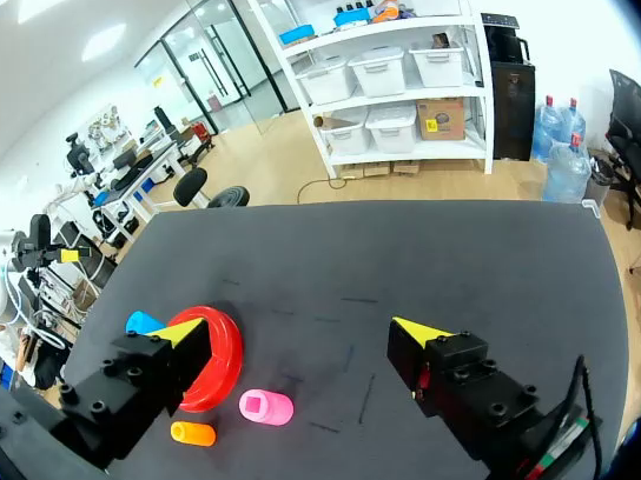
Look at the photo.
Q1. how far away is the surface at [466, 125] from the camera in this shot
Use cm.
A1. About 136.4 centimetres.

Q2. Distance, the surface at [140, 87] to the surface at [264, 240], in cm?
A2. Approximately 537.2 centimetres.

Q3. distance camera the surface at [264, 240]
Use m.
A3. Its depth is about 0.441 metres.

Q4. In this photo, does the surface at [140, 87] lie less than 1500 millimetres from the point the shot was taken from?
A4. No

